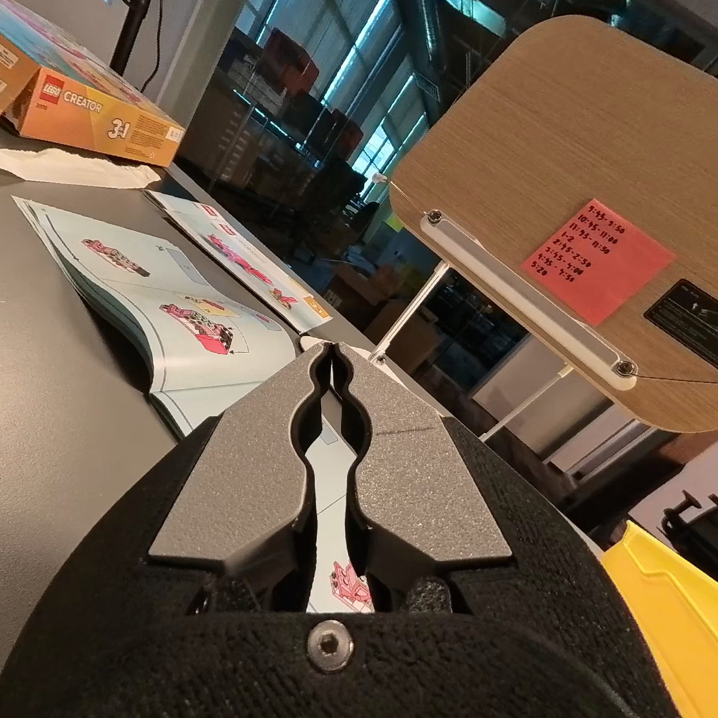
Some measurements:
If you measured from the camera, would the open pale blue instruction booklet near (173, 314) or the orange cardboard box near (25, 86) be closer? The open pale blue instruction booklet
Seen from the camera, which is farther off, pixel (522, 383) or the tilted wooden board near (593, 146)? Pixel (522, 383)
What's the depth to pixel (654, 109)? 341 millimetres
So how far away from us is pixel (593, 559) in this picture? 66 millimetres
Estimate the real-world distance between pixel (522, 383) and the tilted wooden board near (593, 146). 3760 millimetres
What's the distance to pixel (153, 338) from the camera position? 197 millimetres
